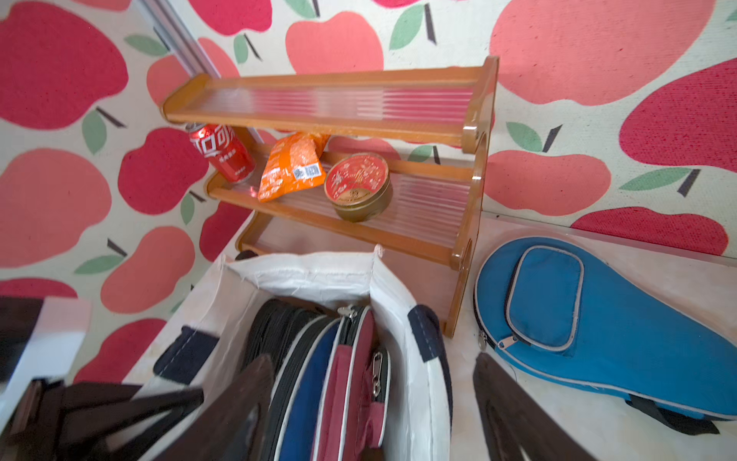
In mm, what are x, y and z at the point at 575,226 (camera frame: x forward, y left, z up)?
(467, -372, -5)

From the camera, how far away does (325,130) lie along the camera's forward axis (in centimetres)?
29.1

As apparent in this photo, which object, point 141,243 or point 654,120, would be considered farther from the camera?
point 141,243

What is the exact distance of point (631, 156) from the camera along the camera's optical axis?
351 mm

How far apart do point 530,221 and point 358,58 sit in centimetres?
41.6

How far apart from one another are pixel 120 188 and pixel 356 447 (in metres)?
0.60

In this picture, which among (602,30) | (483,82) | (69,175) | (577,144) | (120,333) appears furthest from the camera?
(120,333)

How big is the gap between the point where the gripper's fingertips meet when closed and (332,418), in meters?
0.17

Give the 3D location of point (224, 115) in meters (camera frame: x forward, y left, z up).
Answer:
(0.371, 0.210, 0.144)

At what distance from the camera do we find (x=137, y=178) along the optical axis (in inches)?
20.68

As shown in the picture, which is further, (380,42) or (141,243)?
(141,243)

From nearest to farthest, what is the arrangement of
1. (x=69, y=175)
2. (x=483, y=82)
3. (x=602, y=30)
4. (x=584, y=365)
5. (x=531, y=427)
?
(x=531, y=427), (x=483, y=82), (x=602, y=30), (x=584, y=365), (x=69, y=175)

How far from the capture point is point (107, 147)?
1.564 feet

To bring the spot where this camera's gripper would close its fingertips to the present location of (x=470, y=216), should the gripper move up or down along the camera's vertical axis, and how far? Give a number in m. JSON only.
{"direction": "up", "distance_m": 0.058}

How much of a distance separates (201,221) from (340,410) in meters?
0.61

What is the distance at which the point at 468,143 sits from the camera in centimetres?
22.1

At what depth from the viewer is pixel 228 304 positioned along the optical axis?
0.796 ft

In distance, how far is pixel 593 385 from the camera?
31.0 cm

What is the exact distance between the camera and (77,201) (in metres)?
0.46

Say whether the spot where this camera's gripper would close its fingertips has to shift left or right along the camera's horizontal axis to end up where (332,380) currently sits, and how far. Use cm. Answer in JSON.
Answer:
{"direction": "left", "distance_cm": 3.6}

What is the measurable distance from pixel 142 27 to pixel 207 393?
61.9 centimetres

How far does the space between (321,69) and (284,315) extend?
389 millimetres

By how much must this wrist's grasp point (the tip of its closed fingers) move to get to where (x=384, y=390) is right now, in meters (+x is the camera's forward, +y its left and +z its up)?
(0.154, -0.013, -0.100)

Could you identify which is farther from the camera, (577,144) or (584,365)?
(577,144)

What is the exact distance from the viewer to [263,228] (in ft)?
2.15

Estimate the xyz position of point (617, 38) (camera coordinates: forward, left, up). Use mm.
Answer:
(276, -266, 185)

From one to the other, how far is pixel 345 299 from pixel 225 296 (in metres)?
0.12
